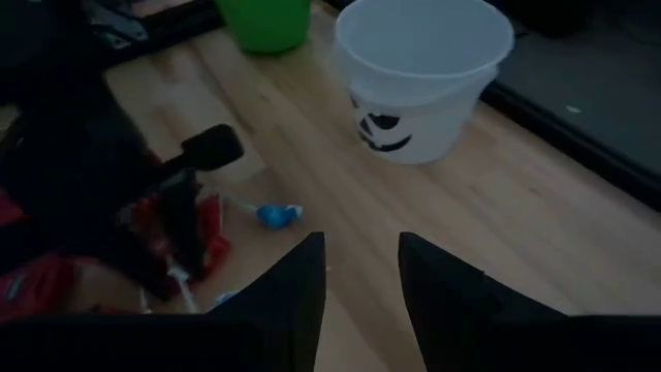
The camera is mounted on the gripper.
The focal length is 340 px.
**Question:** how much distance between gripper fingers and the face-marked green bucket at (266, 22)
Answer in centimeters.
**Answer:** About 40.0 centimeters straight-line.

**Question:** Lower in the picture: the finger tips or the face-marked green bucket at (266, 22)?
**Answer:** The finger tips are lower in the picture.

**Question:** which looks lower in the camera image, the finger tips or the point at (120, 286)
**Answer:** In the camera image, the point at (120, 286) appears lower than the finger tips.

